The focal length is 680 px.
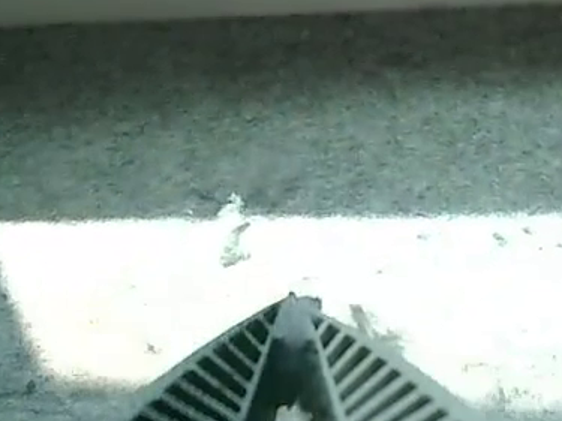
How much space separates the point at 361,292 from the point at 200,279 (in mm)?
71

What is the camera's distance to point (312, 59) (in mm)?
424

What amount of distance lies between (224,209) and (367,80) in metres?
0.13

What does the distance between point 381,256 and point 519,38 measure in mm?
204

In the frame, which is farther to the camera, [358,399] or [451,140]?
[451,140]

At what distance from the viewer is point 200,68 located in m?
0.43

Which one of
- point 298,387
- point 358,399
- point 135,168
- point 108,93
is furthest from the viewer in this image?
point 108,93

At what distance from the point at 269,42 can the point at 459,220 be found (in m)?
0.20

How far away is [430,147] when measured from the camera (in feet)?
1.13

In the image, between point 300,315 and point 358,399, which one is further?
point 300,315

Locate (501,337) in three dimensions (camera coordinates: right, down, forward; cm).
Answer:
(8.5, 4.9, 25.6)

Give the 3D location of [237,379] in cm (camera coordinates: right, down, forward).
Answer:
(-0.7, 2.7, 10.9)

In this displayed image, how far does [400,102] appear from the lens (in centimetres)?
37.8

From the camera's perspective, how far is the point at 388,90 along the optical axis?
38.8 centimetres

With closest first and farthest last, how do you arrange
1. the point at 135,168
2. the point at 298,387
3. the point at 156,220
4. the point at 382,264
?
1. the point at 298,387
2. the point at 382,264
3. the point at 156,220
4. the point at 135,168

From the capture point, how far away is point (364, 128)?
1.198 feet

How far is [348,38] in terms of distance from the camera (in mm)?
438

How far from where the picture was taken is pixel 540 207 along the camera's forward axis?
11.97 inches

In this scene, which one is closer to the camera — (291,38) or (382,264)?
(382,264)

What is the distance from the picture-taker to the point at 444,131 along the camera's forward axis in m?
0.35

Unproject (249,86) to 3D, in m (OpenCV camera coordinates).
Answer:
(-0.019, -0.075, 0.409)

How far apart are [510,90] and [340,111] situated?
0.10 metres

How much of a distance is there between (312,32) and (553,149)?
0.19m
